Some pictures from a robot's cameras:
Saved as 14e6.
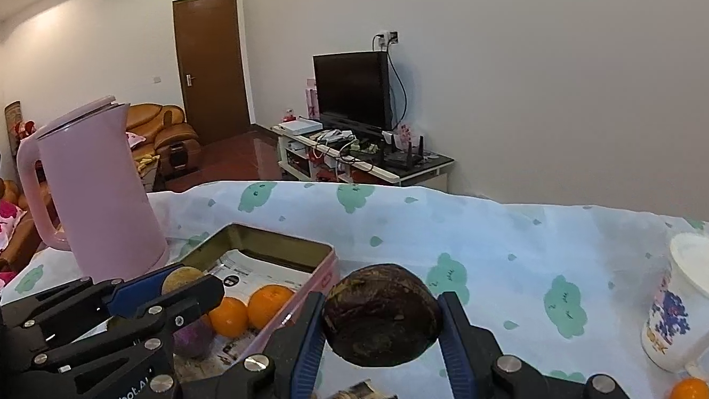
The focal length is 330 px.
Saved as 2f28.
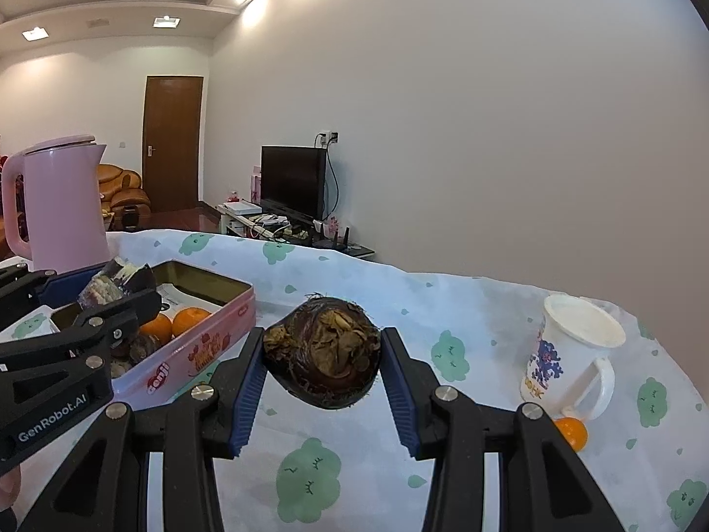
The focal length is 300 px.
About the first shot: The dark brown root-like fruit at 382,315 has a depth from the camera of 4 inches.
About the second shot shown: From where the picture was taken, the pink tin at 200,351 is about 10 inches away.
